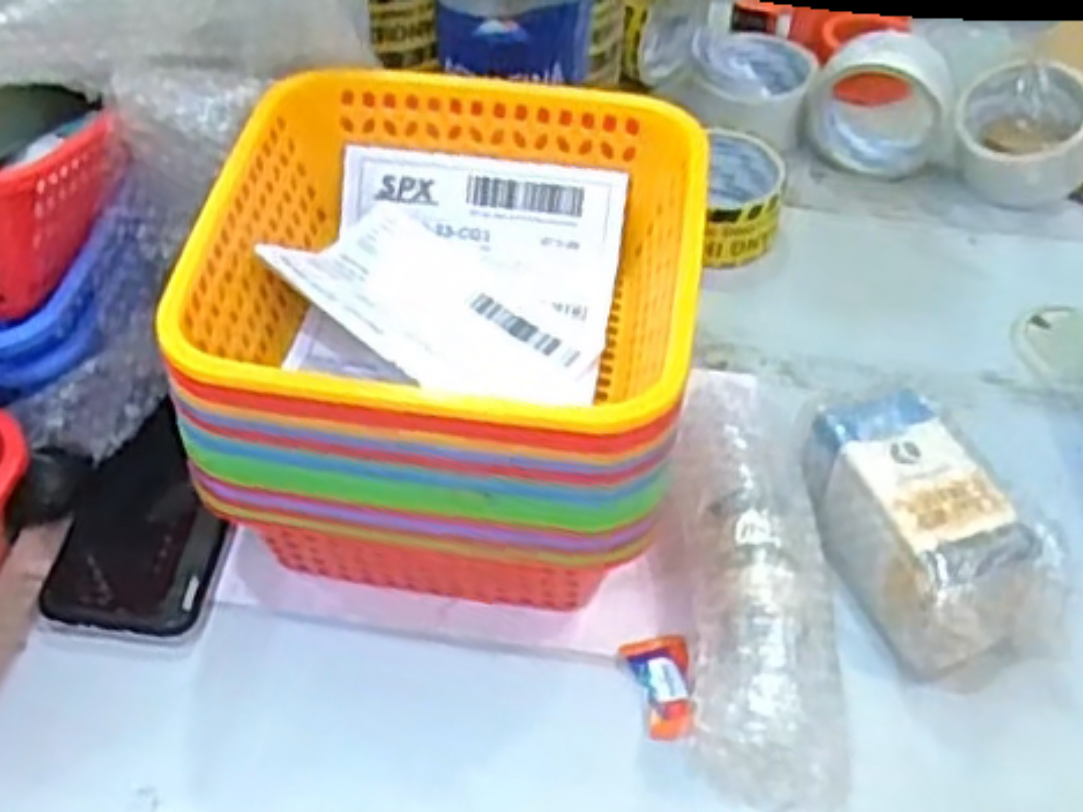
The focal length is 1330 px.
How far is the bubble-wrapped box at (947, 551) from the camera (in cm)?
65.8
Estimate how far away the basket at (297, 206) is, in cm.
64.2
